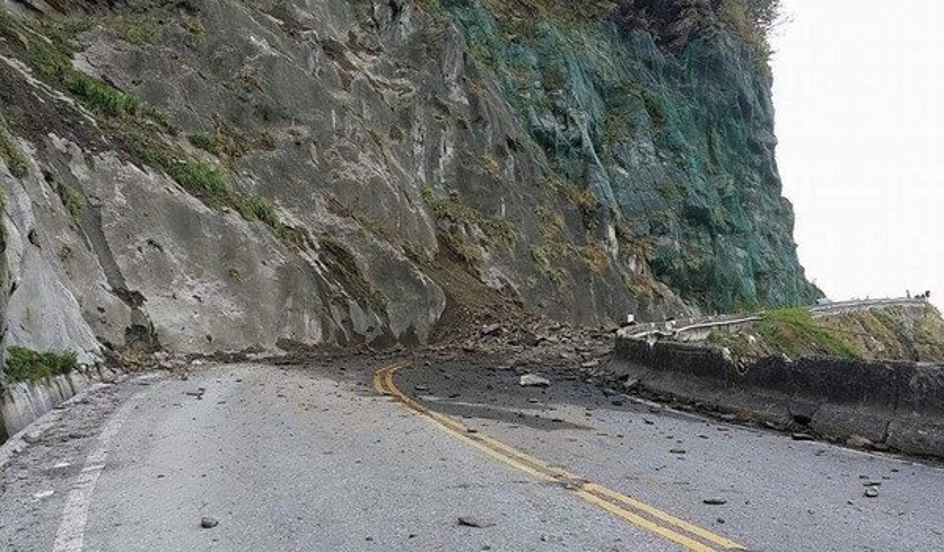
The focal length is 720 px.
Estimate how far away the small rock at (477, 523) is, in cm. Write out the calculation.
Edge pixels: (457, 518), (492, 525)
True span ≈ 23.4 cm
Apparent span = sqrt((492 - 457)^2 + (525 - 518)^2) = 36 px
Depth = focal length * true span / apparent span = 720 * 23.4 / 36 = 468.0 cm
